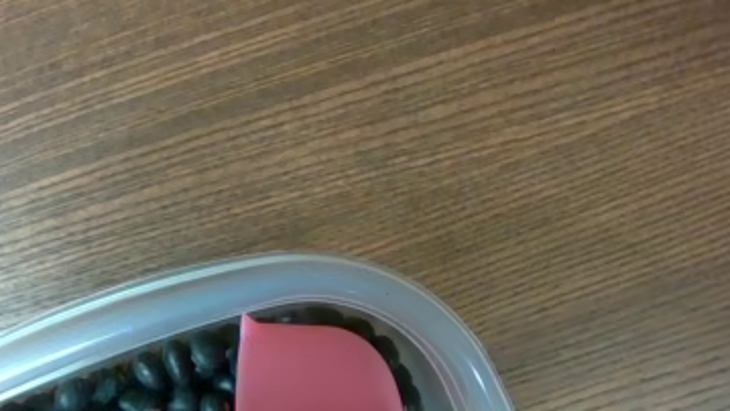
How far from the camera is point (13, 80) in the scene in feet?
0.67

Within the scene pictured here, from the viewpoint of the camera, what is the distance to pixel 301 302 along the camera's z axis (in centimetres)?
13.5

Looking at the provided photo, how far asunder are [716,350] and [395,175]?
11.1cm

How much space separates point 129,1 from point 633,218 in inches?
6.75

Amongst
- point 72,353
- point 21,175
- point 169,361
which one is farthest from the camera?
point 21,175

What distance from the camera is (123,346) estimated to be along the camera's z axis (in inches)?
5.22

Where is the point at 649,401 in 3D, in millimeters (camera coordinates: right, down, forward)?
(86, 60, 207)

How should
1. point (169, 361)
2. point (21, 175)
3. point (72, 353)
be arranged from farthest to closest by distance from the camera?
point (21, 175) > point (169, 361) > point (72, 353)

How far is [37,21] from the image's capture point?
0.677ft

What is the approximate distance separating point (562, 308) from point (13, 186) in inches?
6.99

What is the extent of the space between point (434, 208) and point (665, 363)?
0.08 meters

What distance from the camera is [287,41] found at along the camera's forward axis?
0.21m

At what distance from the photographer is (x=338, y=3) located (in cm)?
21.2

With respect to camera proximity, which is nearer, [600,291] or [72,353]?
[72,353]

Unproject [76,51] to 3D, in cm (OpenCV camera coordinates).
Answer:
(-9.3, -5.0, 20.6)

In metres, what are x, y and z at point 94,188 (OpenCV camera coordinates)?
(-0.087, -0.006, 0.204)

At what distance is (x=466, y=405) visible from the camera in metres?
0.14

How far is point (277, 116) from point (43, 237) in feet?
0.28

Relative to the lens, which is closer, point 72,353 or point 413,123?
point 72,353

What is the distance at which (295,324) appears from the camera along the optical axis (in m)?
0.14

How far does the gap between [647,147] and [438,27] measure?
7.4 centimetres

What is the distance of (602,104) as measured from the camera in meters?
0.21
